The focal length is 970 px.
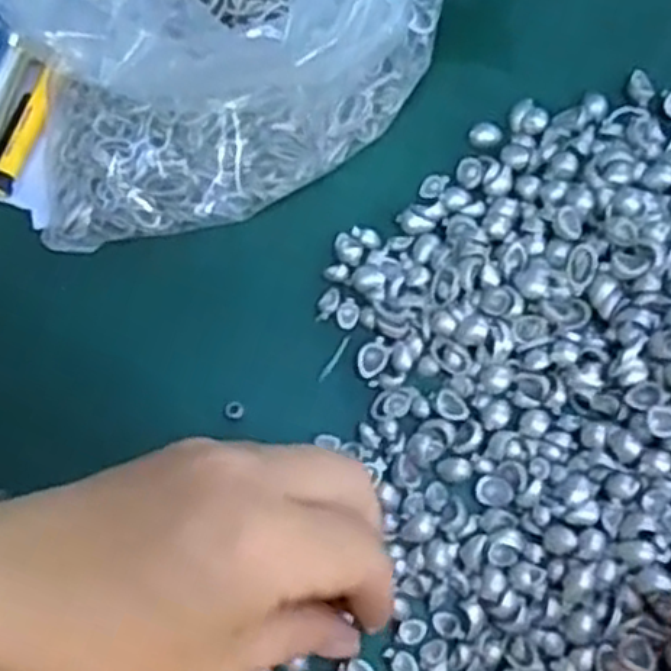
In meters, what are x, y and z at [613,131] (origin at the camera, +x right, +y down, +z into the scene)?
(0.101, -0.075, 0.360)

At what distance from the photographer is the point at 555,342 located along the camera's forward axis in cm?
33.8

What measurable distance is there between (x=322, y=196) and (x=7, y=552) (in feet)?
0.566

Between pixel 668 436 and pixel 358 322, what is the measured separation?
11.0cm

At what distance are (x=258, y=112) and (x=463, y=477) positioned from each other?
0.145m

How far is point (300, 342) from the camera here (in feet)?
1.130

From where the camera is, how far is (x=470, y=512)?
0.328m

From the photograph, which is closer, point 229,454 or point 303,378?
point 229,454

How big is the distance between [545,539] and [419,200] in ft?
0.415

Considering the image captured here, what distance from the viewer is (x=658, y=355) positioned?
0.332m

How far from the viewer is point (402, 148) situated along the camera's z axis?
360mm

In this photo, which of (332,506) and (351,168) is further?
(351,168)

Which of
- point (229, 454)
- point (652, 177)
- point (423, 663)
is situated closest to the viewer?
point (229, 454)

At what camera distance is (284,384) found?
342mm

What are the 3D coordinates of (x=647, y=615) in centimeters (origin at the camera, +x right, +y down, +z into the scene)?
(9.9, 9.0, 31.6)

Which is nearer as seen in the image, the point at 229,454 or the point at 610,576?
the point at 229,454

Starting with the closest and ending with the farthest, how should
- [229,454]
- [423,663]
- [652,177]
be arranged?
[229,454], [423,663], [652,177]

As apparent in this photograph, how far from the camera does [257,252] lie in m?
0.353

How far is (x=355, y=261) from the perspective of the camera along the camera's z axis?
34.7 cm

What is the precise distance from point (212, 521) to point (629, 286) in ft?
0.574

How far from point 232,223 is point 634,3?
0.584 ft

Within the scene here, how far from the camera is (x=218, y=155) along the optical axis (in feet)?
1.122

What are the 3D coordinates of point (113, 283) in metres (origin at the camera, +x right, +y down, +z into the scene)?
(-0.081, -0.019, 0.352)
